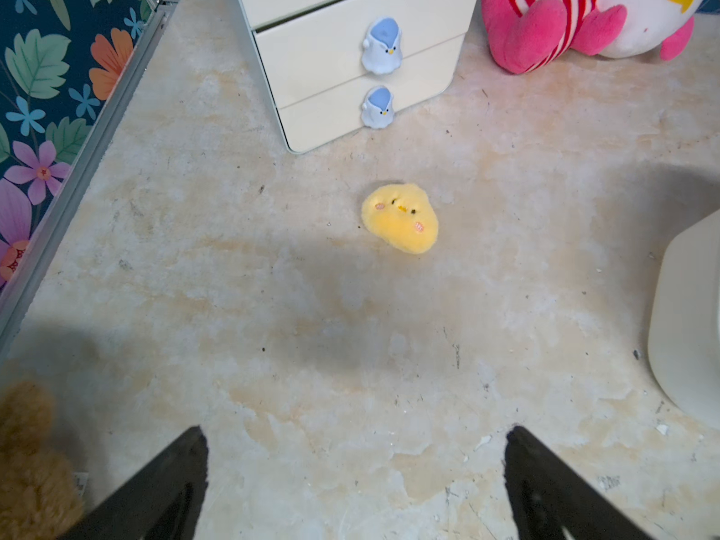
Ignore everything else; how wide is the yellow plush at column 397, row 212? Round it. Answer: 0.06 metres.
Checking: how far is the yellow plush at column 397, row 212 from my camera right now? Round it. Answer: 0.24 metres.
Measure how far the yellow plush at column 397, row 212 and the teddy at column 6, row 481 are from each other. Round it. Answer: 0.28 metres.
distance from camera to the teddy at column 6, row 481? Round it. Answer: 0.16 metres.
